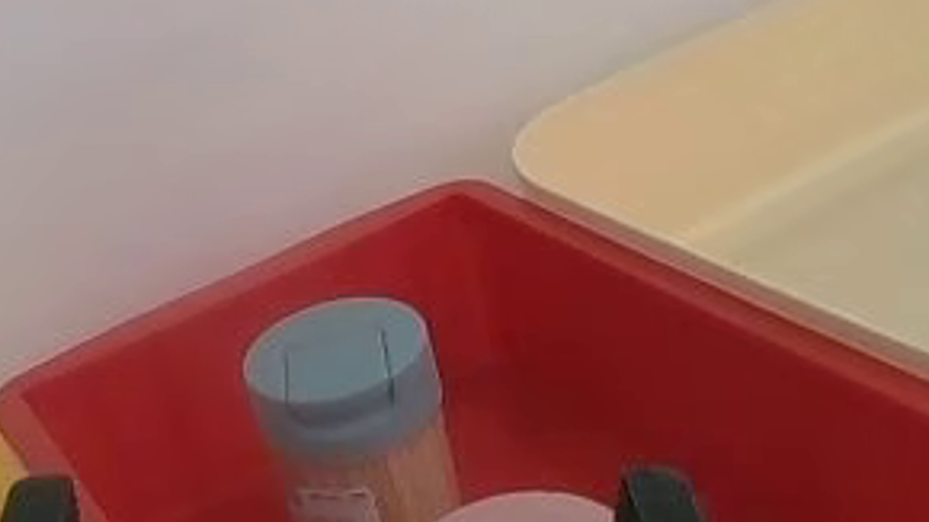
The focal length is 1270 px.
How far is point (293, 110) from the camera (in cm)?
47.0
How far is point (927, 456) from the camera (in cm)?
27.9
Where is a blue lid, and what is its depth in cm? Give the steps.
Location: (341, 376)
Edges: (254, 409), (431, 350)
Apparent size = √((431 - 254)² + (409 - 350)²) = 187 px
Physical size ≈ 4.8 cm
Distance from the camera = focal length · physical size / apparent size = 1270 · 4.8 / 187 = 32.6 cm
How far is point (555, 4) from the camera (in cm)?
50.2
